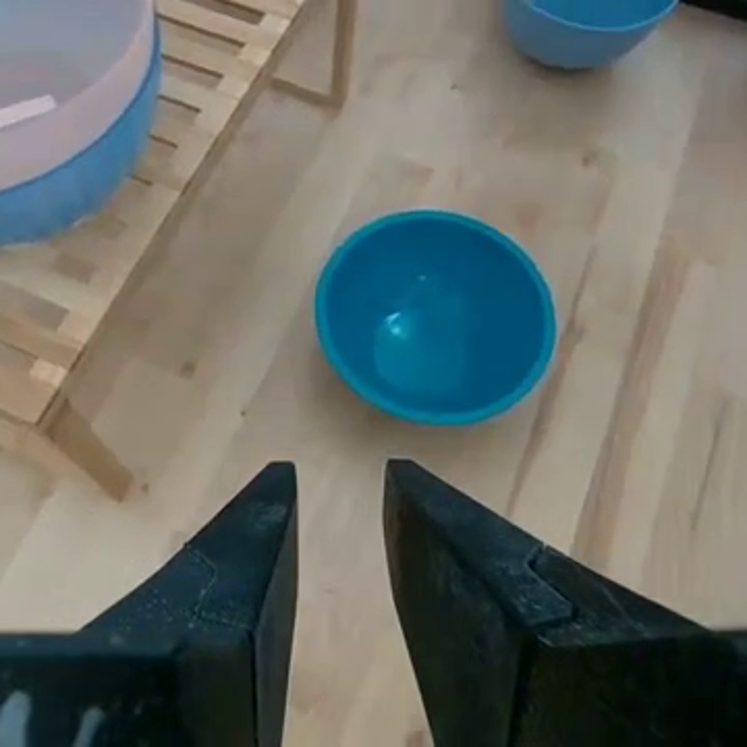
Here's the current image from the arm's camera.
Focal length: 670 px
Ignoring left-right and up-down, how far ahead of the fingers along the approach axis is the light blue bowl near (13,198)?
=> Approx. 7.1in.
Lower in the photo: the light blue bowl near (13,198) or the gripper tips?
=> The gripper tips.
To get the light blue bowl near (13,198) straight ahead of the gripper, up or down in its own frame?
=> Up.
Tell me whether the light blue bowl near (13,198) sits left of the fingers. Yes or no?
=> Yes.
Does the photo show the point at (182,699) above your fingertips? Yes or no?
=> No.
